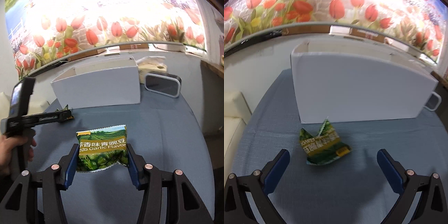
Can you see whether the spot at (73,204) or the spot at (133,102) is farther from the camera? the spot at (133,102)
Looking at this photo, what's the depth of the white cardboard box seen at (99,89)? 0.314 m
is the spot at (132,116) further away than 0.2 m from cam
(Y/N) Y
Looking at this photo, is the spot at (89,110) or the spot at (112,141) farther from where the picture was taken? the spot at (89,110)
